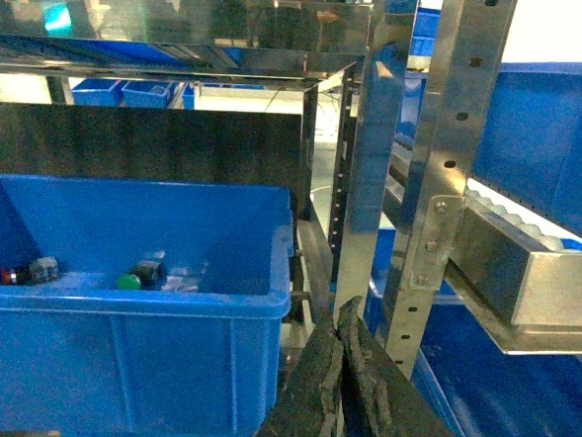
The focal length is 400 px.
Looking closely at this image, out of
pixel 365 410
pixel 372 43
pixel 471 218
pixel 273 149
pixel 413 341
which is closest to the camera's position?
pixel 365 410

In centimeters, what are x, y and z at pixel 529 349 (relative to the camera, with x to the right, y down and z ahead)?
(21.4, 11.8, 34.4)

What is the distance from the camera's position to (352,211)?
1.301 feet

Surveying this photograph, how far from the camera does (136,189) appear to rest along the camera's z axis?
62.4 centimetres

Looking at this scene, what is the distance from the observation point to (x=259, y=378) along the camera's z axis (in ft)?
1.169

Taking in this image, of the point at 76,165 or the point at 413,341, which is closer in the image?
the point at 413,341

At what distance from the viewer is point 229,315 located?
313 millimetres

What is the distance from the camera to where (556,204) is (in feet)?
1.450

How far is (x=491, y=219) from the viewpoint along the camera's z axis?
15.02 inches

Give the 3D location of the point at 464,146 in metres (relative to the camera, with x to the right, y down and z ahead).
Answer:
(0.173, -0.072, 0.390)

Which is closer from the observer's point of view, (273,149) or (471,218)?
(471,218)

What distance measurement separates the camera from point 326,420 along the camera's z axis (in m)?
0.065

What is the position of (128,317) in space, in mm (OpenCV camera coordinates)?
(-133, 82, 324)

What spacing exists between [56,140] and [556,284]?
0.683 metres

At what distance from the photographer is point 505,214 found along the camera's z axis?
1.464 ft

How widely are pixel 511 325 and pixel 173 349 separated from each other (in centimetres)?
31.1

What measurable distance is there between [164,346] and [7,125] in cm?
50.0

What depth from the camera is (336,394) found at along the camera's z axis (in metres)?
0.072

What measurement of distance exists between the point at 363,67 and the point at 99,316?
307 mm

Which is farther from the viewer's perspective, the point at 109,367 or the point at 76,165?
the point at 76,165

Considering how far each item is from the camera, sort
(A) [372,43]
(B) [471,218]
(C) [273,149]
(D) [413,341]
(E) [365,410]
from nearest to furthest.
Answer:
(E) [365,410]
(A) [372,43]
(B) [471,218]
(D) [413,341]
(C) [273,149]

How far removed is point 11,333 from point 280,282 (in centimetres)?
23.0

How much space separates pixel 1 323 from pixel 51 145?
0.383 m
